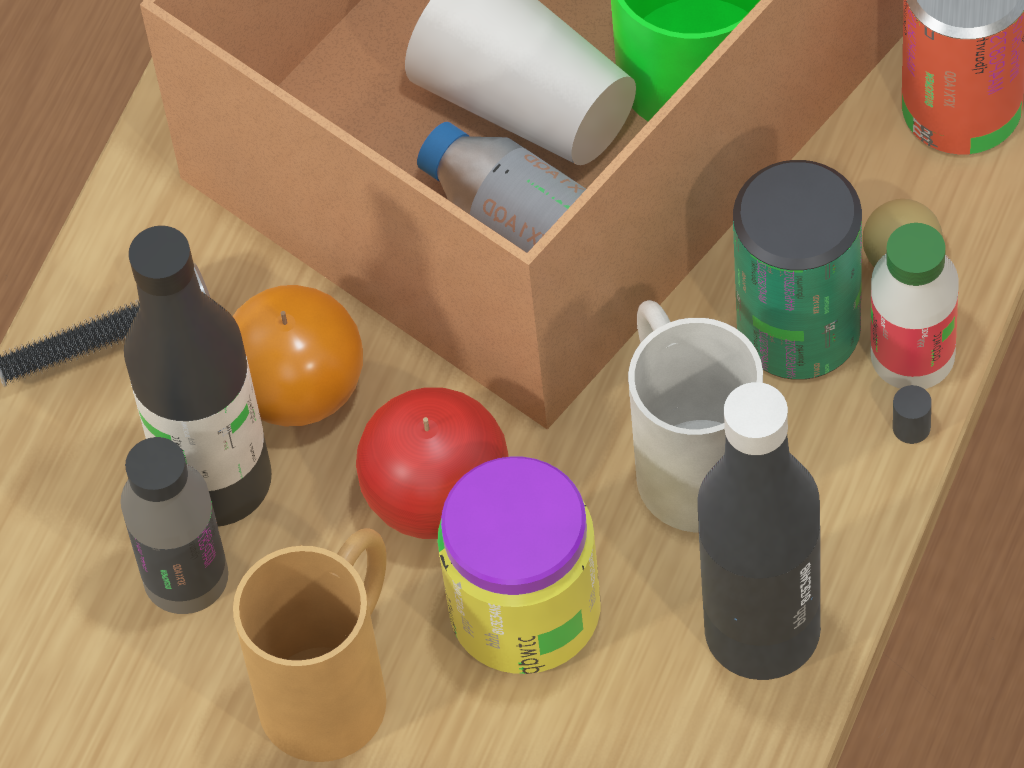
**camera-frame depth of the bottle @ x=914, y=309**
about 235 centimetres

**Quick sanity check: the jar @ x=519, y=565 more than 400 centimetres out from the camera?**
no

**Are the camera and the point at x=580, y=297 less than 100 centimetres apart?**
no

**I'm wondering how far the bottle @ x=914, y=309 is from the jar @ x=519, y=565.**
about 25 centimetres

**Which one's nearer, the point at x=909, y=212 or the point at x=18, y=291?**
the point at x=909, y=212

